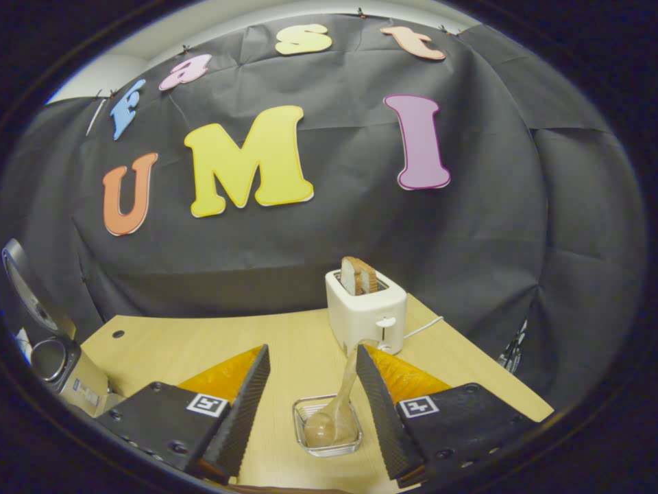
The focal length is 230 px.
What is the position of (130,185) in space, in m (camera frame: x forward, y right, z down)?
(0.508, -0.651, -0.261)

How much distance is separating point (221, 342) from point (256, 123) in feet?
2.139

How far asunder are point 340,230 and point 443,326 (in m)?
0.378

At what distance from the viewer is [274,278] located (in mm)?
585

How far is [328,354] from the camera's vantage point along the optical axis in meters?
0.434

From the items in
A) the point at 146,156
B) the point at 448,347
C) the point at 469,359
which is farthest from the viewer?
the point at 146,156

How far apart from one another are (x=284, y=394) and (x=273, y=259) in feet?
1.217

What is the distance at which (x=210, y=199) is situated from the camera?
1.755 ft

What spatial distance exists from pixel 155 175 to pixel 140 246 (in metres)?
0.262

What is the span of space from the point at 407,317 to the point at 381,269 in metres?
0.167

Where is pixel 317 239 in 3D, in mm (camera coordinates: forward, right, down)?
(563, -29, -22)

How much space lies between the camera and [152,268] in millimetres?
554

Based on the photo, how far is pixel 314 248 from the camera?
0.569 m

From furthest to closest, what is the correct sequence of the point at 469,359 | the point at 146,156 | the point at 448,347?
the point at 146,156 → the point at 448,347 → the point at 469,359

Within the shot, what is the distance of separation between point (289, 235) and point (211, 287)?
290 mm

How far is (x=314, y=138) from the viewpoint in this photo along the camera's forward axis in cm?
50.4

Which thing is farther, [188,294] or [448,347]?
[188,294]

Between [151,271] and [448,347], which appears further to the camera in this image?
[151,271]

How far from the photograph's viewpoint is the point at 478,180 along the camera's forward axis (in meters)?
0.519

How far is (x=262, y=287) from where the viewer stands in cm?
59.2

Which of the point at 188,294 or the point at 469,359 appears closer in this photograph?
the point at 469,359

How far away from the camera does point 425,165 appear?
0.512 m

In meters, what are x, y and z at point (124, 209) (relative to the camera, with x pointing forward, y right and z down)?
(0.516, -0.680, -0.171)
